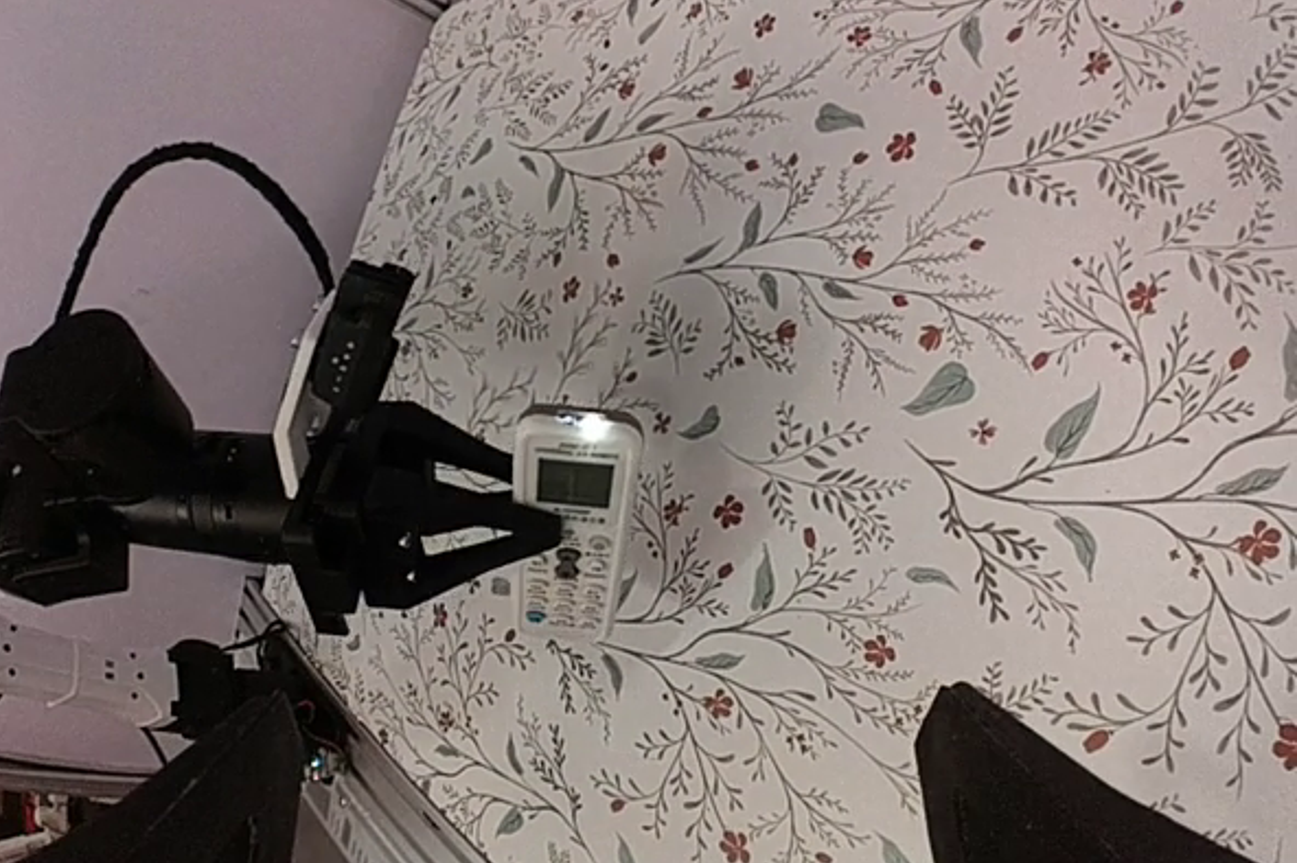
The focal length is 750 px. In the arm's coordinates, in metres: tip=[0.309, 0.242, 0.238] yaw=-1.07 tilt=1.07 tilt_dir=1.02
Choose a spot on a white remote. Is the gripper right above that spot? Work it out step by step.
White remote: at (575, 456)
Going straight down, the gripper lands at: (1001, 669)
Offset right in the image ~ -0.120 m
Offset up in the image ~ 0.095 m
Image right, in the arm's axes = (cos(yaw), sin(yaw)) = (cos(-1.07), sin(-1.07)) = (0.480, -0.877)
Image up, in the arm's axes = (-sin(yaw), cos(yaw)) = (0.877, 0.480)
Move = offset right * image right + offset up * image up = -0.120 * (0.480, -0.877) + 0.095 * (0.877, 0.480) = (0.026, 0.151) m
Target = tip + move = (0.309, 0.242) + (0.026, 0.151) = (0.335, 0.393) m
Length of the move = sqrt(0.026**2 + 0.151**2) = 0.153 m
Lined up (within 0.02 m)? 0.153 >= 0.02, so no
